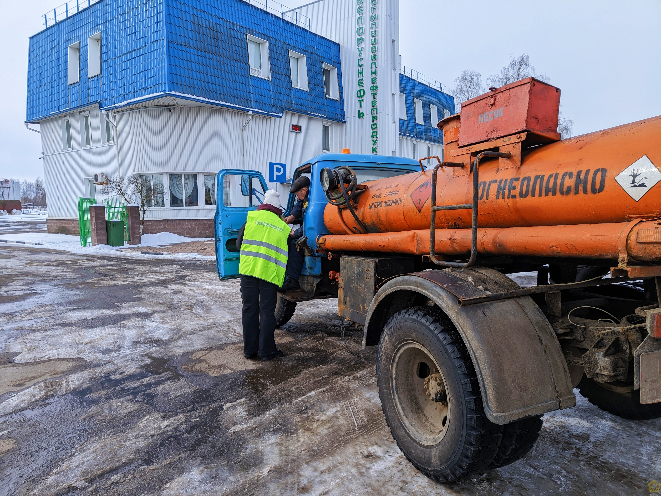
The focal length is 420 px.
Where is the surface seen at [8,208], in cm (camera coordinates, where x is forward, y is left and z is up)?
(6012, 4586, 568)

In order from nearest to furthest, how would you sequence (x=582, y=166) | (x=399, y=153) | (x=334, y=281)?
(x=582, y=166)
(x=334, y=281)
(x=399, y=153)

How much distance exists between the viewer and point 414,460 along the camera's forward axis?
2.54 meters

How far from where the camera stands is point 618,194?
6.52 ft

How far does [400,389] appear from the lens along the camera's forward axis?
278 centimetres

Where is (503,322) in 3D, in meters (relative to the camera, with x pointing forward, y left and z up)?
(2.23, -0.92, -0.39)

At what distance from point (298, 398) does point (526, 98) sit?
2799mm

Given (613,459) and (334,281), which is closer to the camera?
(613,459)

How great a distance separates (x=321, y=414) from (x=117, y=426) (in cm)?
154

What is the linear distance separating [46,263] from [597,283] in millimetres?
13959

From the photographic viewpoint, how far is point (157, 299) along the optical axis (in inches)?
295

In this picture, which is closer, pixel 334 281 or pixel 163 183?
pixel 334 281

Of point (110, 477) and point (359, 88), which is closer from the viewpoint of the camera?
point (110, 477)

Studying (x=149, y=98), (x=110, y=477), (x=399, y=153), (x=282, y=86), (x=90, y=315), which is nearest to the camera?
(x=110, y=477)

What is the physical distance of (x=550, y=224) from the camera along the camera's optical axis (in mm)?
2330

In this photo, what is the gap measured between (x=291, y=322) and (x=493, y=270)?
13.1 ft

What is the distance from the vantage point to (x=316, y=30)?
74.9 ft

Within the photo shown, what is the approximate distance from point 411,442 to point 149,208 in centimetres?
1772

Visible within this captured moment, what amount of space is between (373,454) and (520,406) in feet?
3.59

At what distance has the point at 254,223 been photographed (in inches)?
177

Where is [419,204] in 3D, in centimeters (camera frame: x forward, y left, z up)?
(314, -66, 33)

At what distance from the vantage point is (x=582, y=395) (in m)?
3.33

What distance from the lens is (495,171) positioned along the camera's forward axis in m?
2.59
